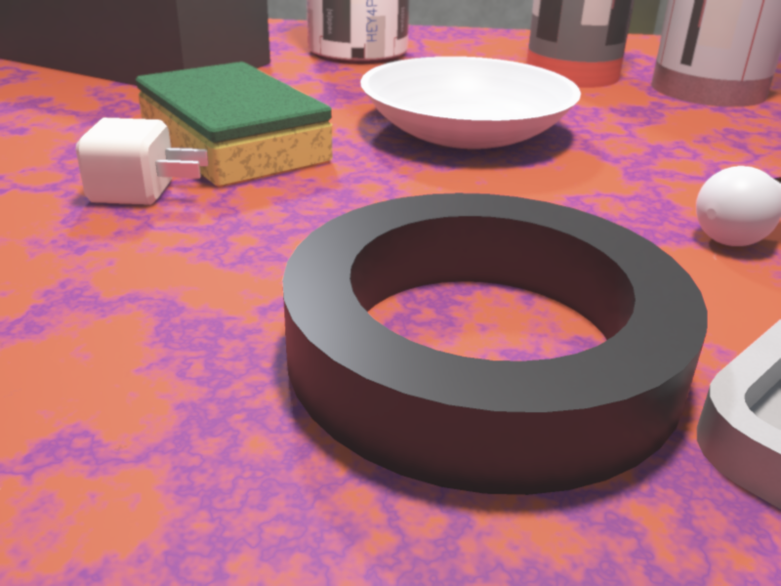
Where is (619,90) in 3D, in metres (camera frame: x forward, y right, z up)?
(0.443, 0.135, 0.120)

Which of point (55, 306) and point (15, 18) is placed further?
point (15, 18)

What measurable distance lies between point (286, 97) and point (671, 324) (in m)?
0.21

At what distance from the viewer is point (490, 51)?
0.52 m

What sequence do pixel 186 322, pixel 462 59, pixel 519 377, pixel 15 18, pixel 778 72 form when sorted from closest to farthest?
pixel 519 377
pixel 186 322
pixel 462 59
pixel 15 18
pixel 778 72

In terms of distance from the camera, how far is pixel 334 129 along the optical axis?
1.218ft

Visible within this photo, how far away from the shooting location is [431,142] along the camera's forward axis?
35.1 cm

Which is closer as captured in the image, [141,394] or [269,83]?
[141,394]

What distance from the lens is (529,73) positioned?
0.39 metres

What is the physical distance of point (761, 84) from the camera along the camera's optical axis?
41.9 cm

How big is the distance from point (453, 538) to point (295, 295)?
0.237 feet

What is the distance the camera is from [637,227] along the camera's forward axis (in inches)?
11.28

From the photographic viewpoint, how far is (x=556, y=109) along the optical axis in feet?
1.09

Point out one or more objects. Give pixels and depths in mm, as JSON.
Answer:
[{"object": "charger", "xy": [133, 161], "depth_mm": 278}]

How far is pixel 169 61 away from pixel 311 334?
28.2 cm

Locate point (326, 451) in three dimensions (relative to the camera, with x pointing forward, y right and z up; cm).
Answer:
(17.8, -1.5, -3.8)

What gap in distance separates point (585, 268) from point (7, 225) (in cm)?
20.4

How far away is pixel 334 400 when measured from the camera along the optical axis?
17.5 centimetres
